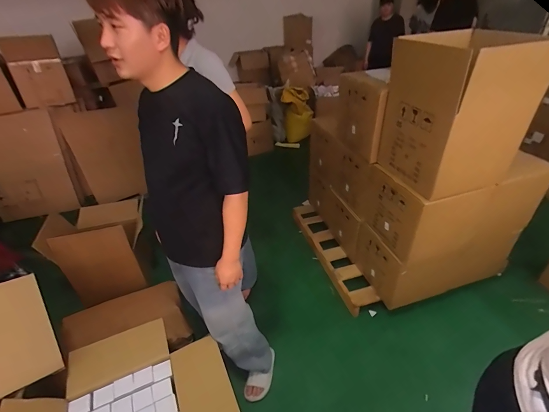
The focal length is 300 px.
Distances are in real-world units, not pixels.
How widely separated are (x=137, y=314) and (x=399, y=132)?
5.428 feet

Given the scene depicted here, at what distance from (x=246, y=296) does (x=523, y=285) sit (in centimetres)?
171.4

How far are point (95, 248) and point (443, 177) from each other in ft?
5.709

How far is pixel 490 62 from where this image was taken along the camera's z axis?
3.043 ft

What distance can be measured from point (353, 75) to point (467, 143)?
2.286 feet

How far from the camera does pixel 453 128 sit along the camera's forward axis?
104.3 cm

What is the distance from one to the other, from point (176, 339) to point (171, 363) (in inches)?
14.29

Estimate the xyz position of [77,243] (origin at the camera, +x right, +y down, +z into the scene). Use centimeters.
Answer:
(-105.0, 20.1, 160.0)

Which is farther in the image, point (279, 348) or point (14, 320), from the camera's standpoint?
point (279, 348)

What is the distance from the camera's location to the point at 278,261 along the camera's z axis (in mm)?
2104

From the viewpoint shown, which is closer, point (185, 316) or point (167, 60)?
point (167, 60)

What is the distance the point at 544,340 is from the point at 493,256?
4.111 feet

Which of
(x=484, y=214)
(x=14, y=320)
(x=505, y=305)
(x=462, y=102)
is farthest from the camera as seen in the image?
(x=505, y=305)

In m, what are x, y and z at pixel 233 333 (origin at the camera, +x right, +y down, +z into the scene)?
(-0.175, 0.549, 1.271)

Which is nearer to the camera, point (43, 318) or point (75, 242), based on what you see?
point (43, 318)

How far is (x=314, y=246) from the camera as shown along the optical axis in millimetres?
2175

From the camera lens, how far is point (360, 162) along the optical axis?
162.3 cm

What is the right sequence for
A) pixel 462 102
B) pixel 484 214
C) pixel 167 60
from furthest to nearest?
pixel 484 214
pixel 462 102
pixel 167 60

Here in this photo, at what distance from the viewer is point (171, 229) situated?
1.764 m

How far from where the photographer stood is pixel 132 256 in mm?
1731

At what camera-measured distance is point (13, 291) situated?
1.143m

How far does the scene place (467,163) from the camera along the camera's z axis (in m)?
1.135

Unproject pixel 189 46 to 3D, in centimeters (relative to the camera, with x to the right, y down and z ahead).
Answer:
(-36.7, -69.2, 131.2)
